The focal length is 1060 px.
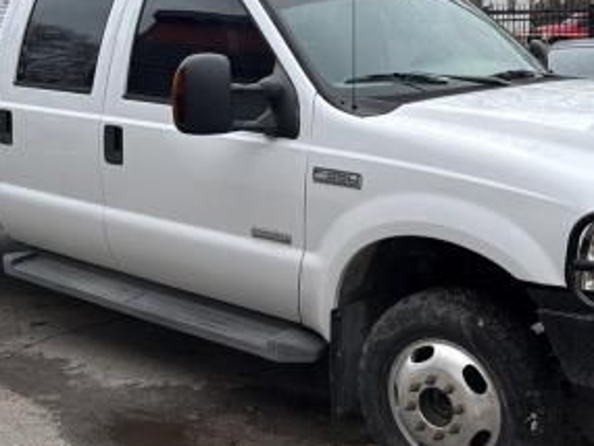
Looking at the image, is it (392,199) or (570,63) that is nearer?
(392,199)

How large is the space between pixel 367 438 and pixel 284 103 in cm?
145

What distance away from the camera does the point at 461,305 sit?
3.62 metres

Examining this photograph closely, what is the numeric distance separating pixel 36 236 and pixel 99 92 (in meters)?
0.97

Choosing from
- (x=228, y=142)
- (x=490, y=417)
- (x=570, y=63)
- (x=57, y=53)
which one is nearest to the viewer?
(x=490, y=417)

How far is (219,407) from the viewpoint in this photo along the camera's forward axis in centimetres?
482

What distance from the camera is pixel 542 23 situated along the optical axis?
17.7 meters

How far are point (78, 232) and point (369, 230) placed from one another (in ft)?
6.13

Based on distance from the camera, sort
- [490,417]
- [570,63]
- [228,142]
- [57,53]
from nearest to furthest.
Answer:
[490,417], [228,142], [57,53], [570,63]

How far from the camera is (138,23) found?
15.7 ft

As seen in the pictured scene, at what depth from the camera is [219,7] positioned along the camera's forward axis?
446 cm

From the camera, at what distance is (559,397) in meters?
3.55

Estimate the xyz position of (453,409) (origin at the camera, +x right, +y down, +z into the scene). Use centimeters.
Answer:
(55, 66, 369)

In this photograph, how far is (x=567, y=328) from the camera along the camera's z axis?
3.27 meters

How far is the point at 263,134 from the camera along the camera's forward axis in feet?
13.5

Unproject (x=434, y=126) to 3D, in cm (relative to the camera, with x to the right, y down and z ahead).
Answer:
(48, -34, 368)

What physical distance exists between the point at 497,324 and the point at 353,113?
0.94 m

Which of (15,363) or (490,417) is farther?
(15,363)

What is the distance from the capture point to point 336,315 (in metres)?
4.03

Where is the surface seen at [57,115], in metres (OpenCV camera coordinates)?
(-1.12, -0.51, 5.11)

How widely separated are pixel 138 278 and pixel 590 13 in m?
12.7

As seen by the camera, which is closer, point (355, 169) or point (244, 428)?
point (355, 169)

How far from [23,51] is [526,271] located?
3.13 metres
